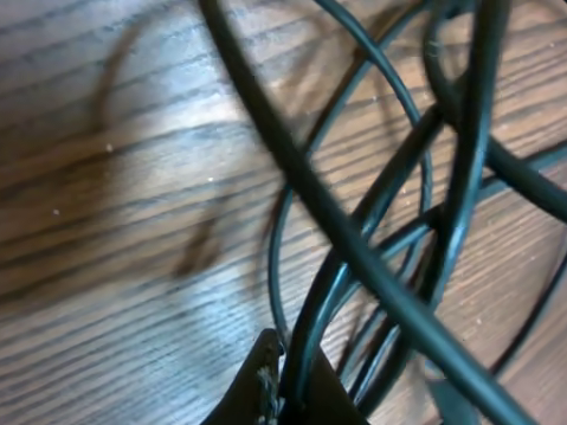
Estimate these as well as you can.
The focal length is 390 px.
Q: between the spot at pixel (437,382) and the spot at pixel (199,291) which is further from camera
Tell me briefly.
A: The spot at pixel (437,382), by depth.
Q: How far into the scene is the spot at pixel (234,368), counting from the camera? I need it in millimeters. Answer in a sentence.
A: The spot at pixel (234,368) sits about 127 millimetres away.
Q: From this vantage point, how far off is the spot at pixel (124,251)? I need it in millimeters. Answer in a sentence.
A: The depth is 101 millimetres.
Q: Is the spot at pixel (501,365) nearer the camera than the spot at pixel (126,175) is? Reply YES or NO.
A: NO.
Q: Give me the depth of the spot at pixel (465,19). I need it in millimeters. Answer in a sentence.
A: It's about 129 millimetres away.
Q: dist the spot at pixel (124,251) to the spot at pixel (501,365)? I need it in millimeters. Answer in a sentence.
A: My estimate is 202 millimetres.
